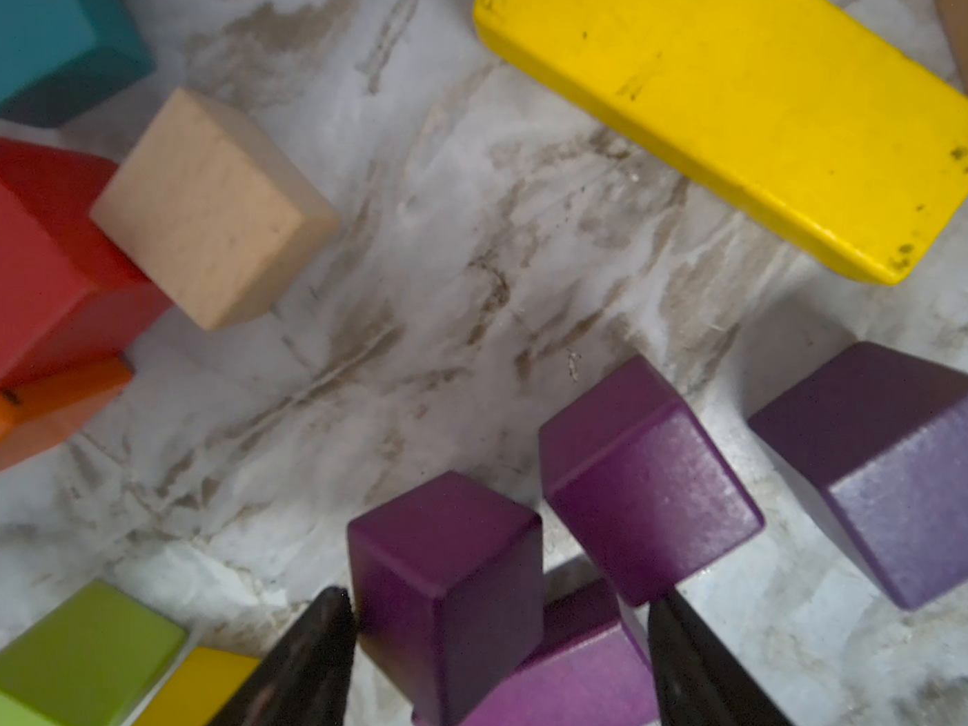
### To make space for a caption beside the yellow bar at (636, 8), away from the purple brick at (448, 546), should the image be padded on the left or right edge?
right

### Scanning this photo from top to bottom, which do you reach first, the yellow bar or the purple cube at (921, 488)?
the yellow bar

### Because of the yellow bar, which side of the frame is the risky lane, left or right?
right

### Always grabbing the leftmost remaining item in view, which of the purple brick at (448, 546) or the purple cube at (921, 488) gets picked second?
the purple cube

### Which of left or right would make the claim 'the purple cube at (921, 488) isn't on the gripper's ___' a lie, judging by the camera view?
right

